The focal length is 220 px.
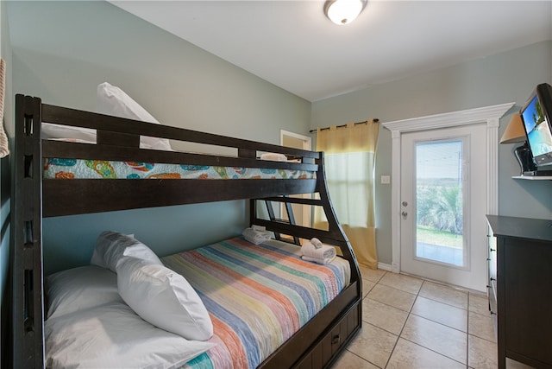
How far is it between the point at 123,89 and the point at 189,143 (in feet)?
2.10

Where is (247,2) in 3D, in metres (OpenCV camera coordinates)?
(-0.22, -1.39, 1.65)

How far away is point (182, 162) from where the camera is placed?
1.02 m

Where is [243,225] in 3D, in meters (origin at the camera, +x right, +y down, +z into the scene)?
(-0.40, 0.50, 2.65)

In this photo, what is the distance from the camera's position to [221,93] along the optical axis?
2416 millimetres

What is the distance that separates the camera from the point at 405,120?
2729 mm

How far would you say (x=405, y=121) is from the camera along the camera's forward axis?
273cm

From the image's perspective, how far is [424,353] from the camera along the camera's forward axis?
1.59 meters

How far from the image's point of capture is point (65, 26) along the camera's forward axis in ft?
4.91

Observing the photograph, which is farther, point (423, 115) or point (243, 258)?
point (423, 115)

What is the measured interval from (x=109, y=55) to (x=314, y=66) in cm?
197

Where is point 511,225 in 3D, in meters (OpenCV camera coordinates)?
(1.84, 0.32, 1.69)

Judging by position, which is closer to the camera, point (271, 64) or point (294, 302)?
point (294, 302)

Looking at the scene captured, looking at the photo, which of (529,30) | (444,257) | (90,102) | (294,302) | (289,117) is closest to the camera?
(294,302)

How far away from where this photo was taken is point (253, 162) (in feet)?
4.34

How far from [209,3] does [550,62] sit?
309cm

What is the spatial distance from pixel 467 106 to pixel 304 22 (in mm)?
2020

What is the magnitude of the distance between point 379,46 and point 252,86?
146cm

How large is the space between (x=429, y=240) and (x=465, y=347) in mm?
1267

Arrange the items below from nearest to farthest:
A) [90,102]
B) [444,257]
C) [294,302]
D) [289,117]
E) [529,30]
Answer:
[294,302] → [90,102] → [529,30] → [444,257] → [289,117]

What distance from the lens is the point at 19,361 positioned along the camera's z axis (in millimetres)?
641

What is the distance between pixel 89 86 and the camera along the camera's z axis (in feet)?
5.19

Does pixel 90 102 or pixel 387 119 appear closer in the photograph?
pixel 90 102
